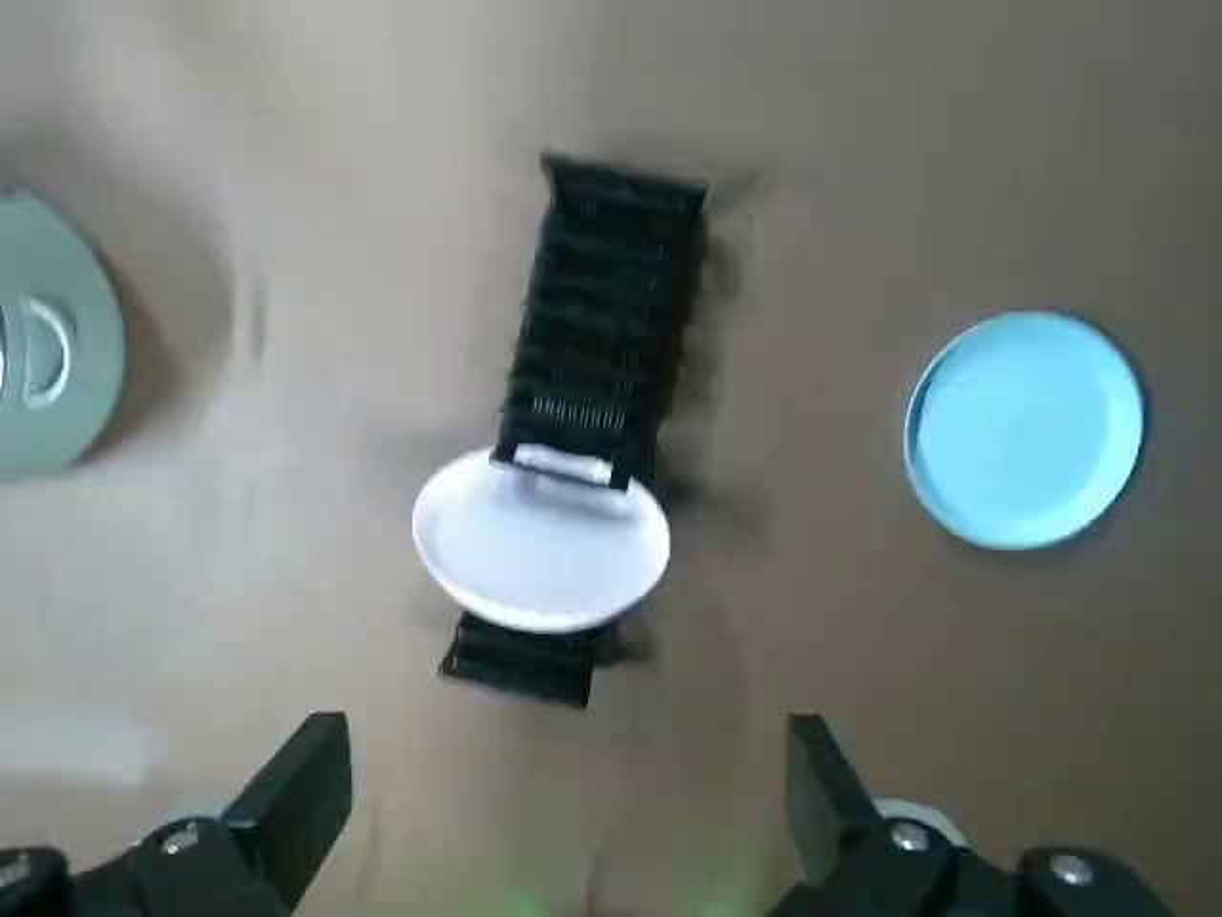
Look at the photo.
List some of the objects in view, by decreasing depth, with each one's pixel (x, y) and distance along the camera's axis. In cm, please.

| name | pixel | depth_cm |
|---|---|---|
| white plate | [1026, 426] | 59.5 |
| black dish rack | [613, 287] | 56.5 |
| white plate | [514, 549] | 53.8 |

